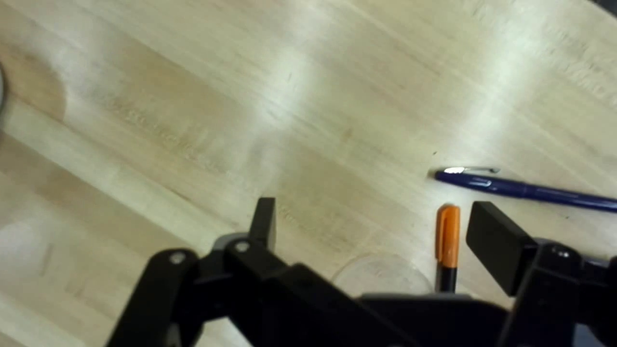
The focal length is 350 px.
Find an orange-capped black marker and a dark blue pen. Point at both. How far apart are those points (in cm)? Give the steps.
Orange-capped black marker: pixel (449, 236), depth ≈ 25.1 cm
Dark blue pen: pixel (526, 190), depth ≈ 23.9 cm
Offset across the image ≈ 5.8 cm
Depth offset = 25.1 − 23.9 = 1.2 cm
Distance = √(offset across the image² + depth offset²) = √(5.8² + 1.2²) = 5.9 cm
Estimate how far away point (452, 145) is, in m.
0.246
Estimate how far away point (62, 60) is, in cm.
24.9
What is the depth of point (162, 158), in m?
0.253
